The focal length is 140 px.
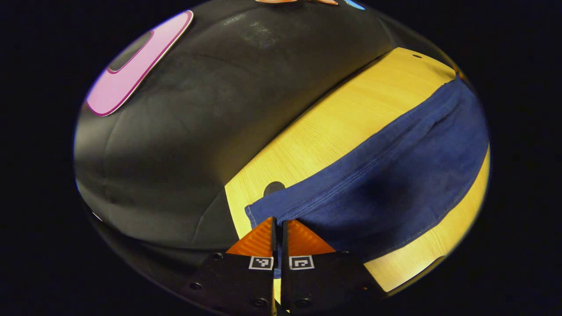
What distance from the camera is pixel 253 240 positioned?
9.2cm

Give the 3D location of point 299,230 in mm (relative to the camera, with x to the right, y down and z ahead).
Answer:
(17, 70, 110)

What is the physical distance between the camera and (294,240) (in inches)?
3.71

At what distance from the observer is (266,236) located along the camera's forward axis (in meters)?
0.100

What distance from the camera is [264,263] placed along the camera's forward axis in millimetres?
60

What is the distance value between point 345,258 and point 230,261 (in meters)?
0.069

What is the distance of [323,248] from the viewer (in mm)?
80

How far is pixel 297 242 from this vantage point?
0.091 meters

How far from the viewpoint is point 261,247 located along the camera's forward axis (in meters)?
0.084

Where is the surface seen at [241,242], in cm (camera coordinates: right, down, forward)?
(-3.0, 7.1, 8.8)

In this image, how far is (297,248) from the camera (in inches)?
3.22

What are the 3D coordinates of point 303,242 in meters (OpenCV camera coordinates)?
(0.017, 0.071, 0.090)

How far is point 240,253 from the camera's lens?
74 millimetres
